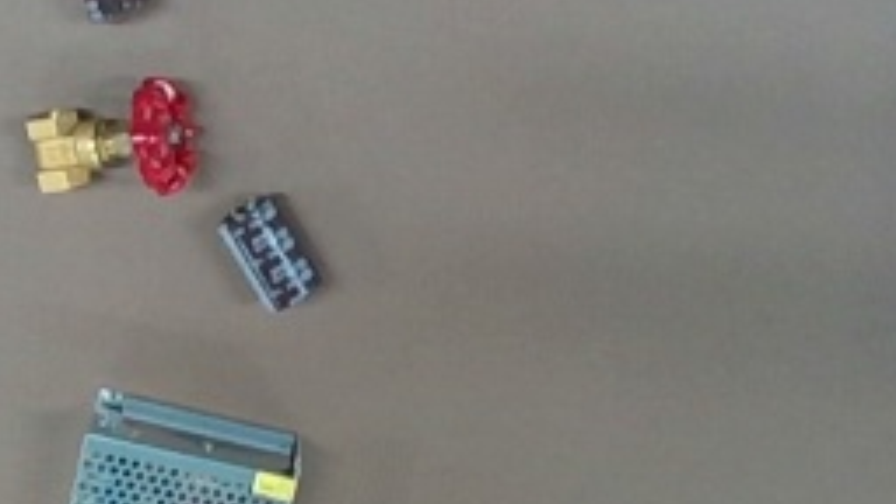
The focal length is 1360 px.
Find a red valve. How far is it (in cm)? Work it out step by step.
Position in the image: (162, 131)
Edge pixels: (157, 77), (168, 192)
Span in the image = sqrt((168 - 157)**2 + (192 - 77)**2) = 116 px
Physical span ~ 5.0 cm
Depth = focal length * physical span / span in the image = 1360 * 5.0 / 116 = 58.6 cm
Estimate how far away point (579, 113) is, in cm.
62.0
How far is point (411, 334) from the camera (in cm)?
63.9
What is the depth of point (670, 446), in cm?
64.3
